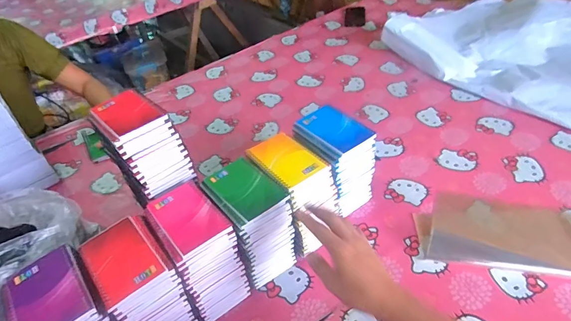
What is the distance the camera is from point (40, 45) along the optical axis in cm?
113.7

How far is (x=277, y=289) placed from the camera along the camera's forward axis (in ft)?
2.247

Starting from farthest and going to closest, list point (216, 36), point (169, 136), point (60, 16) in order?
point (216, 36) → point (60, 16) → point (169, 136)

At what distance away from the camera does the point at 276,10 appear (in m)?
2.656

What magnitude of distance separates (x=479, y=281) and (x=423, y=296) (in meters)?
0.098

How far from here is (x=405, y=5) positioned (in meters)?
1.618

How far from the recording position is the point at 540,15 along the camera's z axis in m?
1.242

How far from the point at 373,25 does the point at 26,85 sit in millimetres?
1188

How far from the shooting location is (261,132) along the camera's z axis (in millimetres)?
1058

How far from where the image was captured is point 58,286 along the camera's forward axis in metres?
0.508

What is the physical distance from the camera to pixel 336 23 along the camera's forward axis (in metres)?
1.550

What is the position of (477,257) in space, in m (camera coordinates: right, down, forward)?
(0.335, 0.169, 0.681)

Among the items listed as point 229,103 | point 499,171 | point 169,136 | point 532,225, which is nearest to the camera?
point 169,136

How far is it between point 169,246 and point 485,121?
32.47 inches

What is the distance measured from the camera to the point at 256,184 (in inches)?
24.72

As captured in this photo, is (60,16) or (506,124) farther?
(60,16)

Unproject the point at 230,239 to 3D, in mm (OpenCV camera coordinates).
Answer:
(-81, 117, 579)

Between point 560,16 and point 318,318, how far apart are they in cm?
125.2

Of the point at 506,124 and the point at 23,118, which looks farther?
the point at 23,118

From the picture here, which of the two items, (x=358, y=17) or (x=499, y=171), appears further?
(x=358, y=17)

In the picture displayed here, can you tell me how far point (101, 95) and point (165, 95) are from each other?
0.657 feet

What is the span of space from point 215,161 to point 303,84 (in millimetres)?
411

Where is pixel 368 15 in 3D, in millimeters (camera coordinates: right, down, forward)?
(358, -621, 1671)
